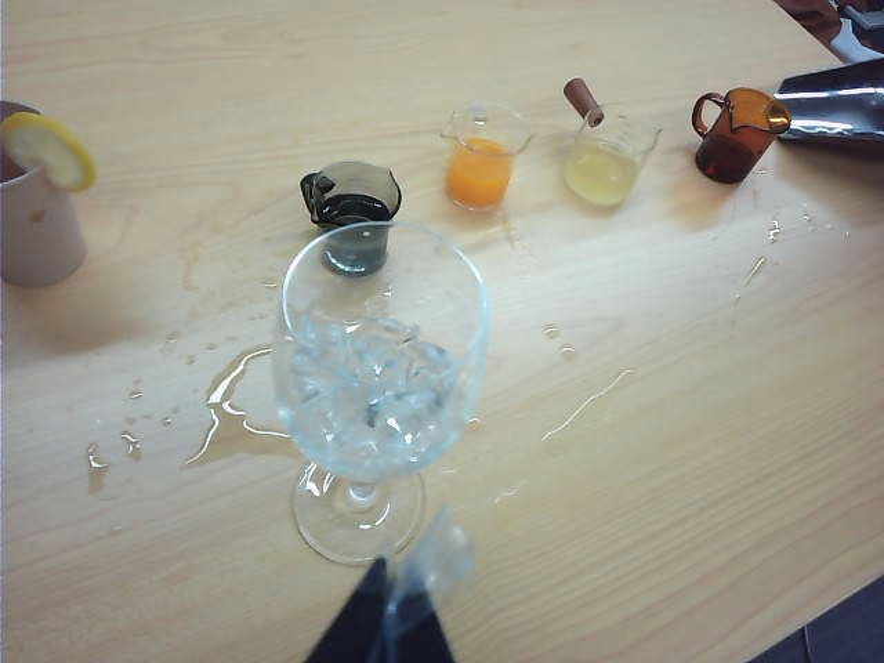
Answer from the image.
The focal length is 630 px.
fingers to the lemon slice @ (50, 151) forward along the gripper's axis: 26.9 centimetres
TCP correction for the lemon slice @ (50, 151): 20.5 centimetres to the left and 0.3 centimetres up
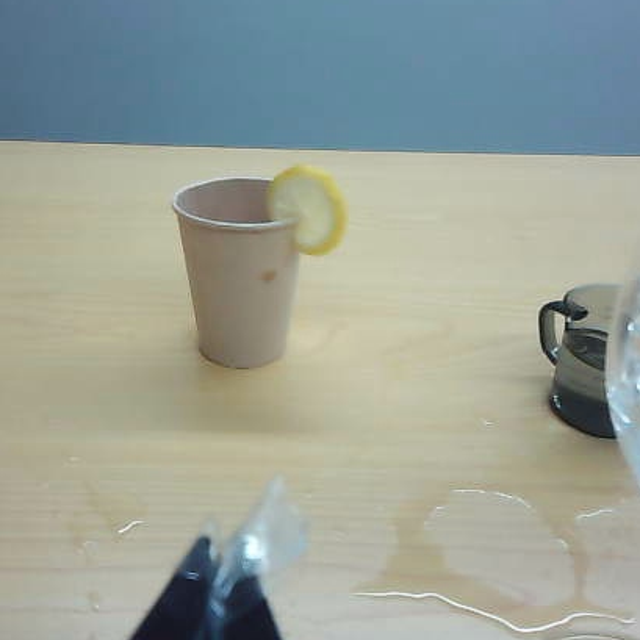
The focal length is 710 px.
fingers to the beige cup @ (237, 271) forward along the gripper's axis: 26.5 centimetres
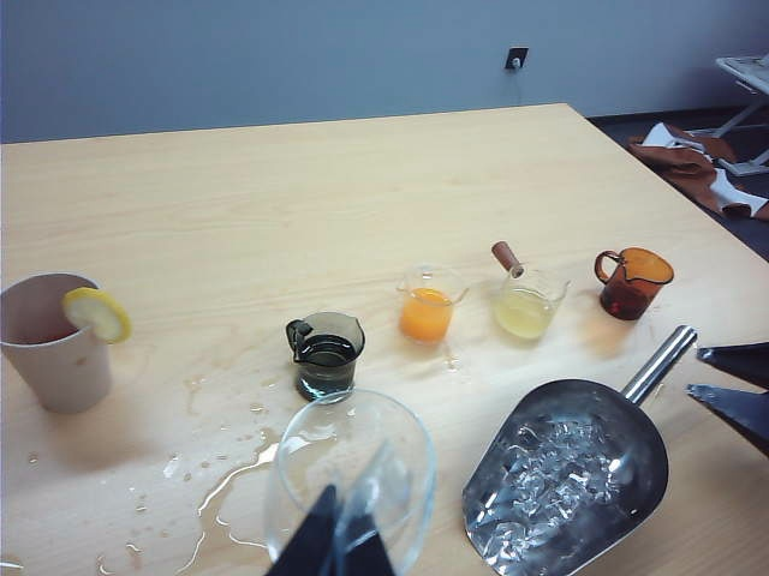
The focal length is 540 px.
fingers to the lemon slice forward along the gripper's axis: 25.6 centimetres
